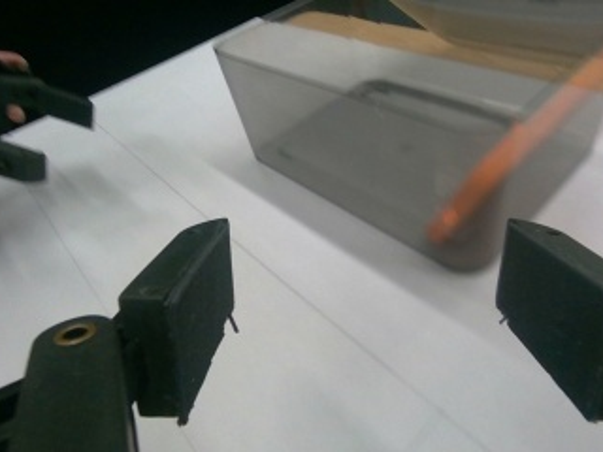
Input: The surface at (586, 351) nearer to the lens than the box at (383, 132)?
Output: yes
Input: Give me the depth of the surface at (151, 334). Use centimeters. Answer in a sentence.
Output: Measured from the camera, the surface at (151, 334) is 6.9 centimeters away.
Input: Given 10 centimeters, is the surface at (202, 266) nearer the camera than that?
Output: yes
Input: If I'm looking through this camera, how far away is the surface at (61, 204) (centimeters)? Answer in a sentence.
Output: The camera is separated from the surface at (61, 204) by 37.7 centimeters.
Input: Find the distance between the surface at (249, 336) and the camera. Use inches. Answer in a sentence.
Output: The surface at (249, 336) lies at roughly 9.4 inches from the camera.
